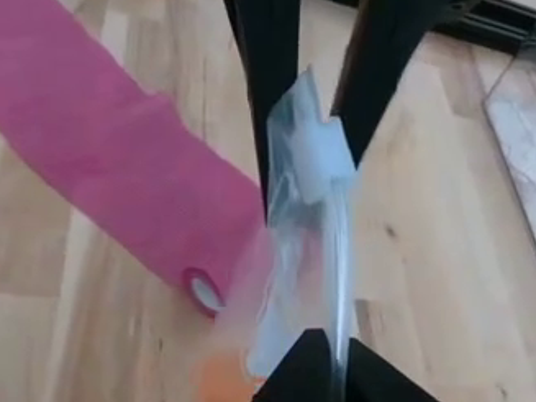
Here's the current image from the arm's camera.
How far is it, along the gripper's heading, from the fingertips to the pink strip at (100,137)?
A: 25cm
B: 15cm
C: 9cm
D: 6cm
Answer:
A
Up or down from the gripper's aim in the wrist cam: how far to the pink strip at (100,137)? In cm, please. No need to be exact.
Answer:
1cm up
Say whether the arm needs to shift left or right to align with the pink strip at (100,137).
A: right
B: left
Answer:
B
